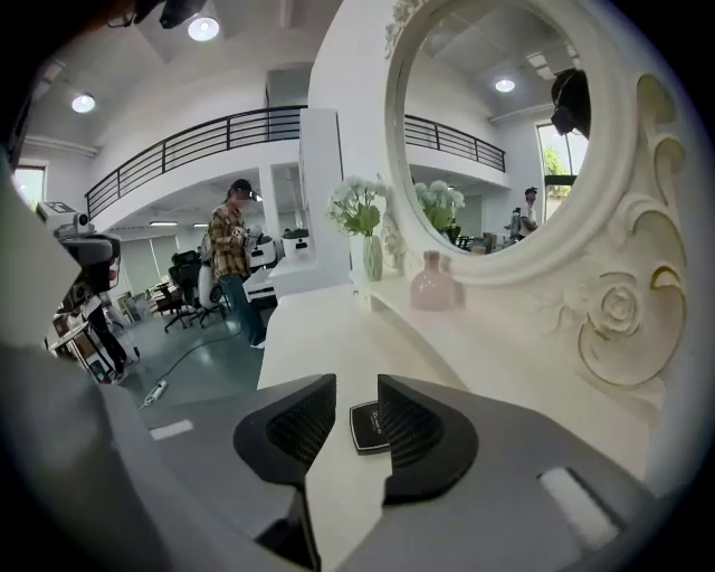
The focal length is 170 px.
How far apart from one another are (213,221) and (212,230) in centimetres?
7.6

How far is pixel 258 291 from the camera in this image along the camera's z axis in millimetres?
1220

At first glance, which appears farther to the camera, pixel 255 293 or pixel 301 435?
pixel 255 293

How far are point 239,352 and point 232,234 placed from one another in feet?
4.182

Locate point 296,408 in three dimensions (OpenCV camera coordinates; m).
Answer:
(-0.027, 0.054, 0.067)

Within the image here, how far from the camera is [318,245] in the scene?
3.520 ft

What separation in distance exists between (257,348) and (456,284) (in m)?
1.970

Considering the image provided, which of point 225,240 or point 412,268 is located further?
point 225,240

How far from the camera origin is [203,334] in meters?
1.938

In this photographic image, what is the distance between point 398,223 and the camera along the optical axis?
43.5 cm

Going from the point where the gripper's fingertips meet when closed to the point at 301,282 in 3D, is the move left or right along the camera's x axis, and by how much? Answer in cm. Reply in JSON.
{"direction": "left", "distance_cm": 37.0}

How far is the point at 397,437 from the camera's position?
0.278 feet

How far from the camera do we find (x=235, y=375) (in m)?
1.341

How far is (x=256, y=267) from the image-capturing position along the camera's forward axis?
227.2 cm

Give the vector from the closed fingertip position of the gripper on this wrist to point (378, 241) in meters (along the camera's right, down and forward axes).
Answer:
(0.071, -0.192, 0.358)

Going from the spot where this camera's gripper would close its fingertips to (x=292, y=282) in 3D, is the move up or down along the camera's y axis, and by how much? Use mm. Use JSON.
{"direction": "up", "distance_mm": 117}

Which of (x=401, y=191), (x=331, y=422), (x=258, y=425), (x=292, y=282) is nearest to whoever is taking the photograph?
(x=258, y=425)

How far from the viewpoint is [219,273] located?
1298 mm

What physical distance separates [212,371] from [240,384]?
459 millimetres

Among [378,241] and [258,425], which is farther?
[378,241]

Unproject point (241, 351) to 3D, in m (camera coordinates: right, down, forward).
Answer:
(-1.281, 0.679, 1.658)

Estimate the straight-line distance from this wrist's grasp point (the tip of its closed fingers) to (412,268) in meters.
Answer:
0.402

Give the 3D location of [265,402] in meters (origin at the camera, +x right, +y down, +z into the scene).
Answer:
(-0.041, 0.051, 0.064)

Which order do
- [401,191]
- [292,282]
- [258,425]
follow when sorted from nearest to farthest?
[258,425] → [401,191] → [292,282]

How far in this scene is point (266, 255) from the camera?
2255 mm

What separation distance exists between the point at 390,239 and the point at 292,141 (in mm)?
3128

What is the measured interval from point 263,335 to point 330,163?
5.630ft
